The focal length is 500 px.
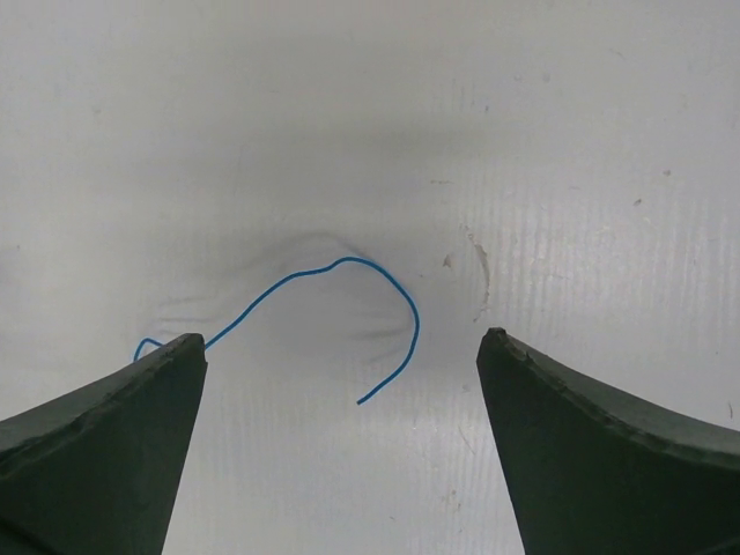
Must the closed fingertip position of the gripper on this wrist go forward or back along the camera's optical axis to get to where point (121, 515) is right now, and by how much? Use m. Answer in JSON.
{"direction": "back", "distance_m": 0.058}

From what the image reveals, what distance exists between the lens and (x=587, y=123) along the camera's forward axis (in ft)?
0.74

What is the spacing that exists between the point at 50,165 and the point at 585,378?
0.849 feet

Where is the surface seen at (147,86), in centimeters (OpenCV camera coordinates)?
(-10.9, -9.3, 23.5)

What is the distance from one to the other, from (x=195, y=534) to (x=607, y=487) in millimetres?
241

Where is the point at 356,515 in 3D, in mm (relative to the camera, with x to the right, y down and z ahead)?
(-7, 119, 249)

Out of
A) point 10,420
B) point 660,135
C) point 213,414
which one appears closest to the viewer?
point 10,420

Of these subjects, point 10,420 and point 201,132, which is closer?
point 10,420

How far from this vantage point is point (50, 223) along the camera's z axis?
9.59 inches

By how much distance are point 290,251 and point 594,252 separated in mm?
140

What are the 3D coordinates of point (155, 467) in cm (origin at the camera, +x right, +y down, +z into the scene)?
(-4.8, 4.2, 10.7)

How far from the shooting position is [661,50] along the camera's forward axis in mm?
220

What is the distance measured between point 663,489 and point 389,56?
0.21 metres

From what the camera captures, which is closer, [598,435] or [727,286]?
[598,435]

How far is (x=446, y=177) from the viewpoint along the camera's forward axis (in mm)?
231

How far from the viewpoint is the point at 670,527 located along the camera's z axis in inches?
2.56

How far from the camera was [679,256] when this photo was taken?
0.23 meters

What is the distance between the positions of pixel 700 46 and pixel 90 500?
10.63 inches

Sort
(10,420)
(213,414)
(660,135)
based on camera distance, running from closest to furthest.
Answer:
(10,420) < (660,135) < (213,414)

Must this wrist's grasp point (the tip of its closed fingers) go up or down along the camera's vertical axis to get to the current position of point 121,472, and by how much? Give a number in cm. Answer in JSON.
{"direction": "down", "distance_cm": 2.0}

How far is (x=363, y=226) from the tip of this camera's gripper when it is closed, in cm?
9.6

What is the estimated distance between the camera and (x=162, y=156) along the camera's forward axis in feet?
0.78

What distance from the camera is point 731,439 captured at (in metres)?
0.07

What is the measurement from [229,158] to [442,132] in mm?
101

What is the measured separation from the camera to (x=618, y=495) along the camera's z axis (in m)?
0.08

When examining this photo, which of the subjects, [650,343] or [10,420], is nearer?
[10,420]

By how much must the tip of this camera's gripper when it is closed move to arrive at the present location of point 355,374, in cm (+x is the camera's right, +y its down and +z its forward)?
(0.3, 2.9, 9.3)
